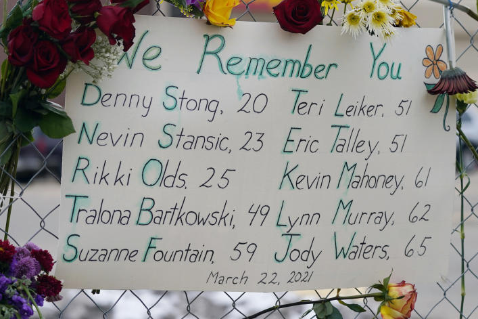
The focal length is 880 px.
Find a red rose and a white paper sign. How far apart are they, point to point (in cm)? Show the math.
Red rose: pixel (298, 13), depth ≈ 119.0 cm
White paper sign: pixel (257, 162), depth ≈ 120.6 cm
Difference in the image plane ≈ 21.1 cm
Depth difference = 120.6 - 119.0 = 1.6 cm
Total distance = √(difference in the image plane² + depth difference²) = √(21.1² + 1.6²) = 21.2 cm
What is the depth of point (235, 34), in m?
1.193
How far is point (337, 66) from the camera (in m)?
1.235
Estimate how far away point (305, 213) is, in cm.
122.7
